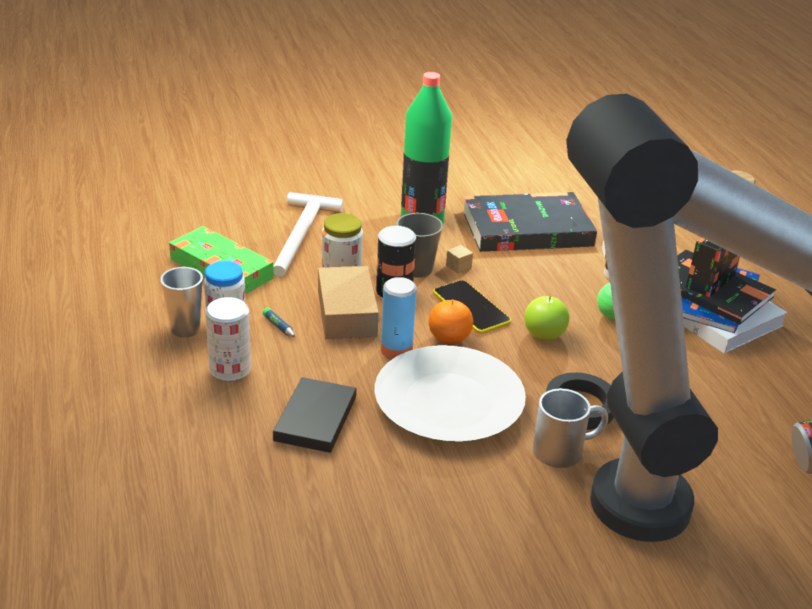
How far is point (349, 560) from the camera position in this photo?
1418 millimetres

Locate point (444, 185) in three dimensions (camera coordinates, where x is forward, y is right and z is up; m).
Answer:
(2.090, 0.075, 0.230)

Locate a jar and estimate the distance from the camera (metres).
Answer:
(342, 241), 1.931 metres

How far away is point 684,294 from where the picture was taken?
74.59 inches

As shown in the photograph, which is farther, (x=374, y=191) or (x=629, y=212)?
(x=374, y=191)

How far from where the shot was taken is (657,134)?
1123 millimetres

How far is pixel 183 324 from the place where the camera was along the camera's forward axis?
1.786m

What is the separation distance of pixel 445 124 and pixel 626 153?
3.031 feet

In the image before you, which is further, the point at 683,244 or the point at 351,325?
the point at 683,244

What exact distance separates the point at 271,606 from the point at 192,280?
642mm

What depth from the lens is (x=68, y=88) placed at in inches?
102.88

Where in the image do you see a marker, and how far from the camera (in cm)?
(278, 321), 182.9 cm

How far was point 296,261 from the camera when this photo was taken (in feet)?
6.615

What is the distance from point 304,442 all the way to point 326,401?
89 mm

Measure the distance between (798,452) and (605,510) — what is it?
31.3cm

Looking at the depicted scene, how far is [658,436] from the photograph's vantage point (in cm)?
136.7

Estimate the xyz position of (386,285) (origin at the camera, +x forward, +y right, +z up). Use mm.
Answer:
(1721, -32, 30)

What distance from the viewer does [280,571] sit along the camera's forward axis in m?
1.397

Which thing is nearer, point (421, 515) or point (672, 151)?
point (672, 151)
